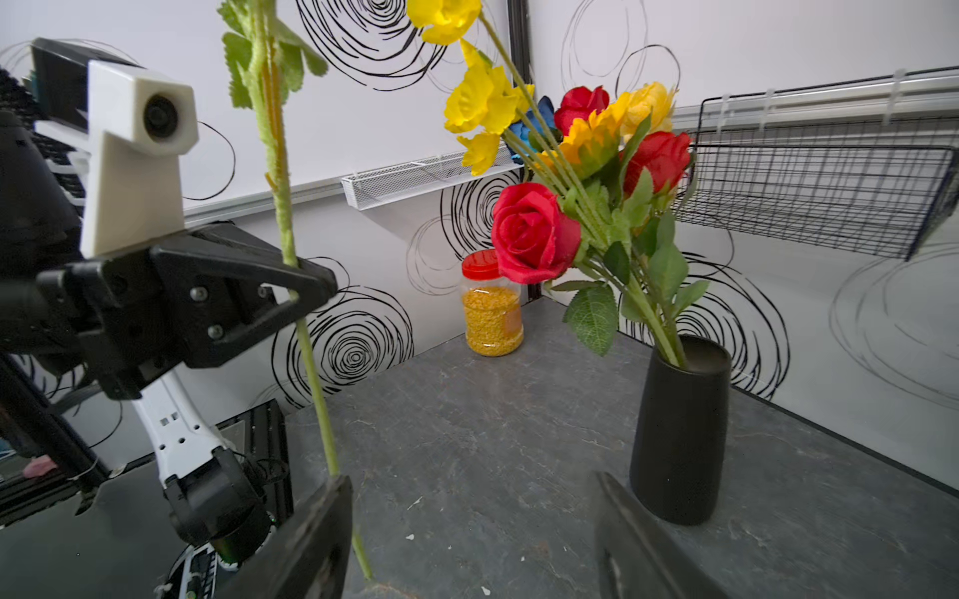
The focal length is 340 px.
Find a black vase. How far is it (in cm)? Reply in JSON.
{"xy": [684, 410], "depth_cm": 34.2}
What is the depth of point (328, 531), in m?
0.079
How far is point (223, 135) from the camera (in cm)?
56.3
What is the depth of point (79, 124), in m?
0.146
